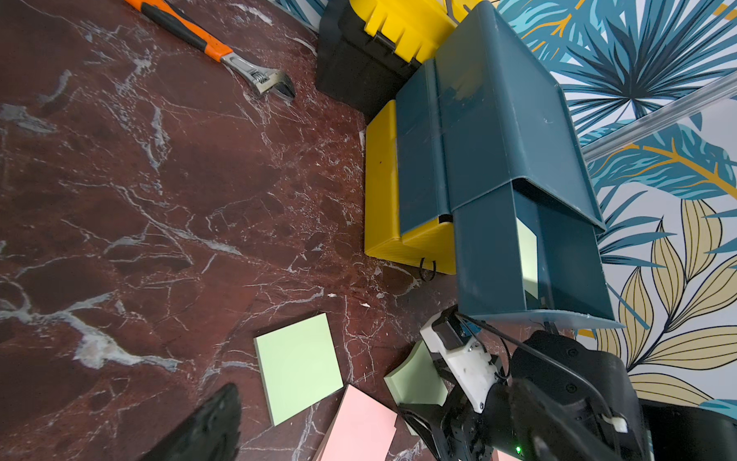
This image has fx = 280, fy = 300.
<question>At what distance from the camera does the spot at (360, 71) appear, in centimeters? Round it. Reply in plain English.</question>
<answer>Looks like 38 centimeters.</answer>
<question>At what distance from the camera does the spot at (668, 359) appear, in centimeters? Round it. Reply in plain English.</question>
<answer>Looks like 58 centimeters.</answer>
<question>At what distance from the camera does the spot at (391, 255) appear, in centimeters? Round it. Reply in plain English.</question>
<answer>Looks like 38 centimeters.</answer>
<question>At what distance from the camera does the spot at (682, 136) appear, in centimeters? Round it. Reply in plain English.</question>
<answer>Looks like 64 centimeters.</answer>
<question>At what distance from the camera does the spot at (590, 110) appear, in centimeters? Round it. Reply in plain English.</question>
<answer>Looks like 67 centimeters.</answer>
